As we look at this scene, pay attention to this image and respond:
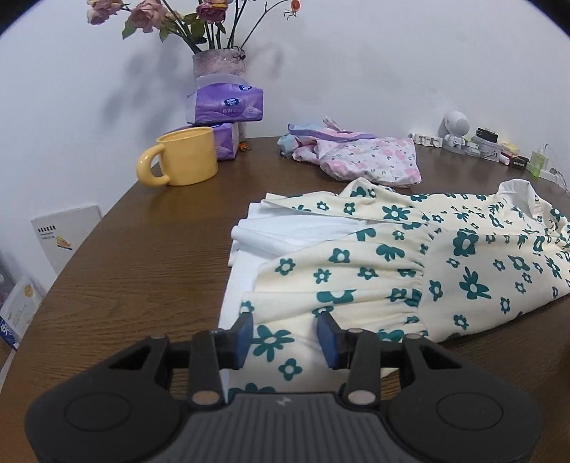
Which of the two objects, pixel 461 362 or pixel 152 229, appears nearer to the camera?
pixel 461 362

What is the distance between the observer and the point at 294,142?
45.7 centimetres

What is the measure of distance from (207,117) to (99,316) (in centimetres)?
38.1

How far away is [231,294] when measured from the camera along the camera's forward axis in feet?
0.607

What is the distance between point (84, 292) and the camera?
0.642ft

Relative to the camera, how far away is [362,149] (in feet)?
1.258

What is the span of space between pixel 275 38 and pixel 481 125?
72.1cm

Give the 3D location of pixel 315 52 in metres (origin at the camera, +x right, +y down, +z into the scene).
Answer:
(0.079, -0.535, 0.533)

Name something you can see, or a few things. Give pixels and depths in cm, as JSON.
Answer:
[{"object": "cream floral dress", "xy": [409, 270], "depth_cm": 18.6}, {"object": "white card", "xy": [64, 237], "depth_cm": 77.8}]

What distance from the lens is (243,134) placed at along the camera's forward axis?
1.950 feet

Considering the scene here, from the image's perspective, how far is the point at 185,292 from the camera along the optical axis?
19.9 centimetres

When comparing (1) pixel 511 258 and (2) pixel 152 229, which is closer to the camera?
(1) pixel 511 258

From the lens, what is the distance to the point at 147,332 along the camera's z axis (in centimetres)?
16.6

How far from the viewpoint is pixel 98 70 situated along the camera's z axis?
47.3cm

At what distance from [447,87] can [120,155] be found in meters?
1.022

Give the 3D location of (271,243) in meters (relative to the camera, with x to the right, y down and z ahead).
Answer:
(-0.010, -0.011, 0.206)

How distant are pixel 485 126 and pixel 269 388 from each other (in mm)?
1025

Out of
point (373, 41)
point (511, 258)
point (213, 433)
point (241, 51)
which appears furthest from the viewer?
point (373, 41)
